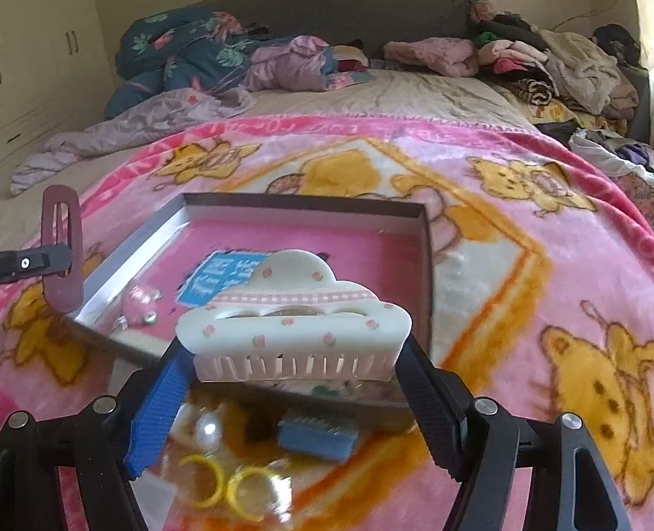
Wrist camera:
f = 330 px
Operator: what depth is the pearl-like bead located at (210,429) at
(Unit: mm)
Write "n/a" for anything that's not in the picture.
Robot: From the lens, the pearl-like bead located at (210,429) is about 167 mm away.
Operator: Let me know the depth of pixel (239,349). (Unit: mm)
Robot: Seen from the camera, pixel (239,349) lies at a depth of 93 mm.
Operator: Can the camera see the pink cartoon-bear blanket right now? True or false?
Robot: True.
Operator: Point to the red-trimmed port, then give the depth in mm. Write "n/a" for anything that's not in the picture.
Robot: n/a
Operator: If I'm looking through this camera, how far away is the small pink trinket? (Unit: mm)
Write "n/a" for anything that's not in the picture.
Robot: Relative to the camera, the small pink trinket sits at a depth of 248 mm.
Operator: Guess how far pixel (361,225) is from the lens. (Unit: mm)
Robot: The camera sees pixel (361,225) at a depth of 355 mm.
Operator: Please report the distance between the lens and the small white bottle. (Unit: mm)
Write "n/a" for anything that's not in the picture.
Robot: n/a
